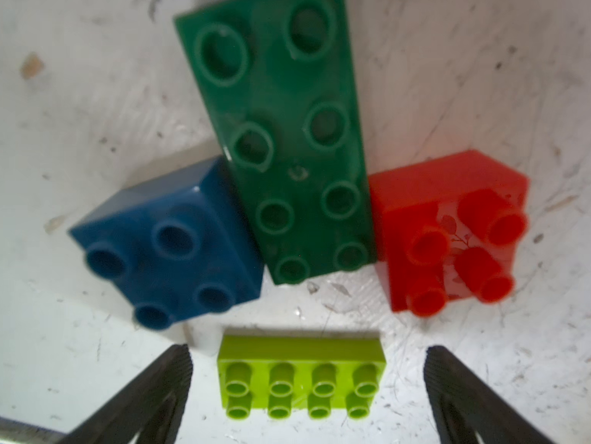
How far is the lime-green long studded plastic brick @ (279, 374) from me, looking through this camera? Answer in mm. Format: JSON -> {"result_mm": 92}
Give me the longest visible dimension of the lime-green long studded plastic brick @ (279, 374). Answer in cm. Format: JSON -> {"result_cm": 6.0}
